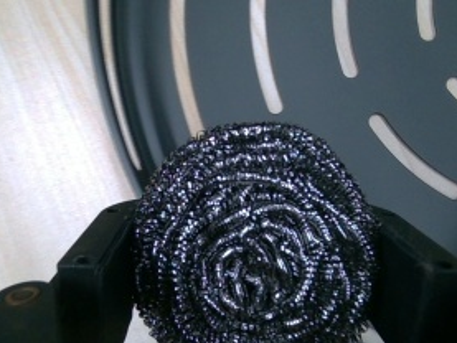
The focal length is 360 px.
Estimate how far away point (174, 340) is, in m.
0.07
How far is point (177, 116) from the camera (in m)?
0.18
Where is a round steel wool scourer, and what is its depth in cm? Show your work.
Pixel: (256, 223)
Edges: (137, 256), (375, 256)
Span in the image = 375 - 137 = 238 px
True span ≈ 5.0 cm
Depth = focal length · true span / span in the image = 360 · 5.0 / 238 = 7.6 cm
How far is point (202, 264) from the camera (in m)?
0.07
